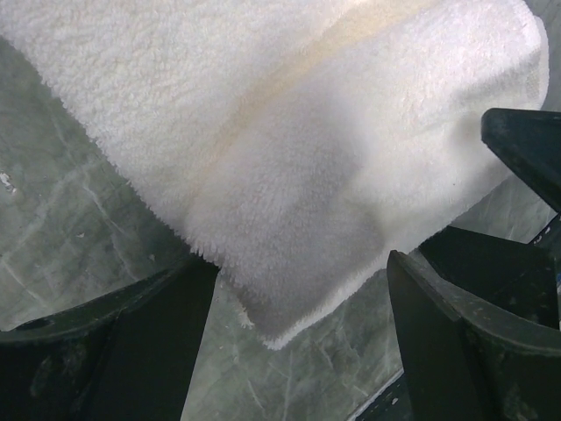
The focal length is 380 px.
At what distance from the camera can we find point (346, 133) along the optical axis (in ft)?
0.421

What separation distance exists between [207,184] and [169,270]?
1.17 inches

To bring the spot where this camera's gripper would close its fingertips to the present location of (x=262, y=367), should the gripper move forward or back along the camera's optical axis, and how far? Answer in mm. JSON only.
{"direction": "forward", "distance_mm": 36}

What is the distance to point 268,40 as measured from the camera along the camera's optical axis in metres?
0.119

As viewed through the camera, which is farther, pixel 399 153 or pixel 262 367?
pixel 262 367

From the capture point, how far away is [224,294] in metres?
0.165

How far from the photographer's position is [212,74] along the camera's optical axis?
116 millimetres

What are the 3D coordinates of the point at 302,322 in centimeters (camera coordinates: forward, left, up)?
(13.8, -0.8, -4.1)

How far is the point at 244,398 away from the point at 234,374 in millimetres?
17

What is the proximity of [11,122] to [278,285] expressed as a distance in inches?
3.68

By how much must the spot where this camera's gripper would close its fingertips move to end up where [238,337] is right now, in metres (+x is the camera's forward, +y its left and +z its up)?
(0.025, 0.026, -0.039)

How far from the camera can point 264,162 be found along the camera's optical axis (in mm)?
124

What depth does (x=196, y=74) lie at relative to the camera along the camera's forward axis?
11.5 centimetres

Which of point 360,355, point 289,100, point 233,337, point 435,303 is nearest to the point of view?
point 435,303

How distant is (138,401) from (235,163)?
0.233ft

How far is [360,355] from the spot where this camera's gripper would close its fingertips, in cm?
10.1

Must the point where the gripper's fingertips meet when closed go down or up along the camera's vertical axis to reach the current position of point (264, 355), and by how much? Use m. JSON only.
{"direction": "down", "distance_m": 0.052}

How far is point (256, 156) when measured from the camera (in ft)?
0.405

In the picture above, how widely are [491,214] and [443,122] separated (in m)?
0.123

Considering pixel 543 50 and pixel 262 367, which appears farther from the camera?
pixel 262 367

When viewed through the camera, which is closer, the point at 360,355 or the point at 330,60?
the point at 330,60

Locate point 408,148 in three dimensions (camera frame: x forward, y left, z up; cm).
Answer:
(13.9, -4.8, 2.3)

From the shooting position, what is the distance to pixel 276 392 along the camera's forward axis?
19.5 cm

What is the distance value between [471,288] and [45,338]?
181 millimetres

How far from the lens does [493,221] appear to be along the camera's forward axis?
0.235 meters

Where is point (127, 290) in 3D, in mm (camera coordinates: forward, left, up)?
(102, 39, -21)

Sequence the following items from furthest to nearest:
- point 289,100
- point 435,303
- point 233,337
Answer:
point 233,337 → point 289,100 → point 435,303
